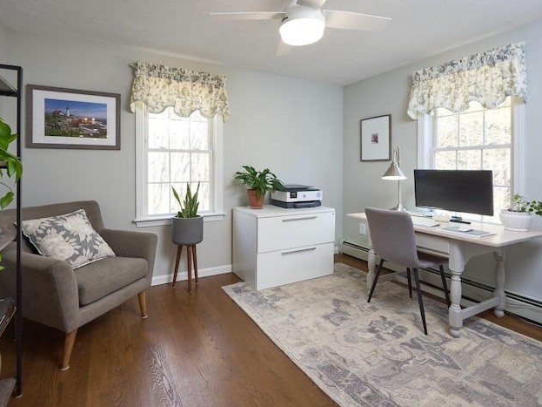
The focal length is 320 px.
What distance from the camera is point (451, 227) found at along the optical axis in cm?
242

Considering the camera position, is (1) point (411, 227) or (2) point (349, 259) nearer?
(1) point (411, 227)

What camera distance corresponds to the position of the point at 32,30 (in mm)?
2569

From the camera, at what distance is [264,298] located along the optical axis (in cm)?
286

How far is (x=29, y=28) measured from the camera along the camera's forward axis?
2.52 metres

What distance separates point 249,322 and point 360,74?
9.77ft

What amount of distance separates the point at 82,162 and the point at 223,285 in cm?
170

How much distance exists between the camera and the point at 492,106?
2.54 m

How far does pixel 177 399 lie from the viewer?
161cm

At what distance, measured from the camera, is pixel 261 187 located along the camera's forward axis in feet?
10.9

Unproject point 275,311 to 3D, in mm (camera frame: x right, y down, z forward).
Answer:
(36, 874, 2597)

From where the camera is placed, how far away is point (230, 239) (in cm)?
355

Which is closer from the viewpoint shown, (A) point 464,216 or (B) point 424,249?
(B) point 424,249

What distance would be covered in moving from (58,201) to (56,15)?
4.69 feet

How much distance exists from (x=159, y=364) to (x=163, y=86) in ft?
7.77

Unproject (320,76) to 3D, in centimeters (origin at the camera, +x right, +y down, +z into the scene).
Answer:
(59, -150, 379)

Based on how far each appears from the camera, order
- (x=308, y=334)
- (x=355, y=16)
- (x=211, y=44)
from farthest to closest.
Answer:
(x=211, y=44)
(x=308, y=334)
(x=355, y=16)

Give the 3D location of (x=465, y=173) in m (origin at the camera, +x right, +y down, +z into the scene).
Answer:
(1.56, -0.24, 2.56)

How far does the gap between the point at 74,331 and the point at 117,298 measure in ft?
1.11

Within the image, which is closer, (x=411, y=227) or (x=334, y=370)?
(x=334, y=370)

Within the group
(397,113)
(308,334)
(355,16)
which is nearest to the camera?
(355,16)

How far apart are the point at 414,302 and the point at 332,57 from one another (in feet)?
7.92

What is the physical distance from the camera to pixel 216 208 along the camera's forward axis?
3443mm
